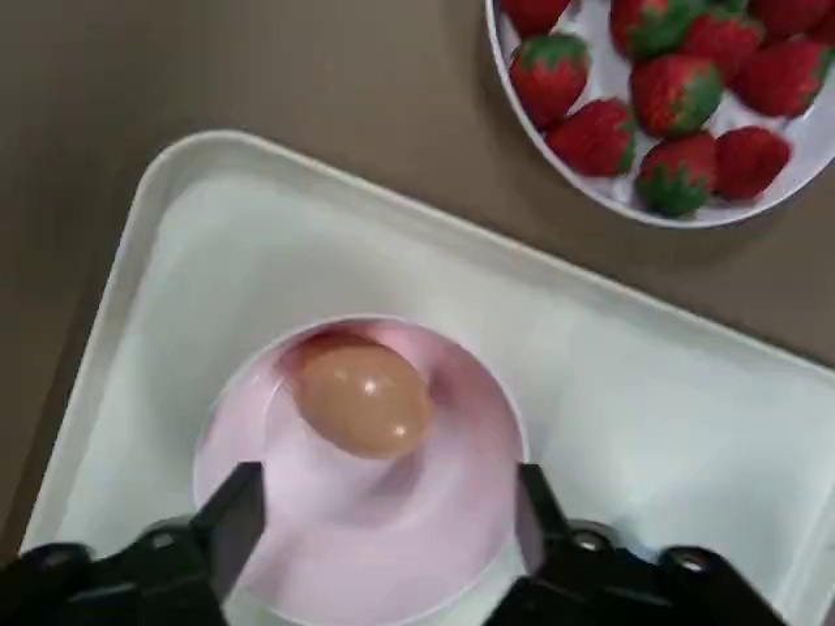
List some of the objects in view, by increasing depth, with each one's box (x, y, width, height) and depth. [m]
brown egg: [294, 335, 139, 124], 0.167 m
red strawberry: [510, 33, 80, 96], 0.192 m
red strawberry: [630, 55, 93, 82], 0.196 m
red strawberry: [680, 9, 85, 74], 0.198 m
red strawberry: [547, 98, 88, 78], 0.199 m
red strawberry: [716, 127, 76, 73], 0.203 m
red strawberry: [637, 132, 81, 86], 0.203 m
red strawberry: [733, 39, 99, 77], 0.205 m
pink bowl: [194, 318, 332, 308], 0.208 m
white plate: [485, 0, 350, 230], 0.215 m
white tray: [25, 132, 810, 494], 0.244 m

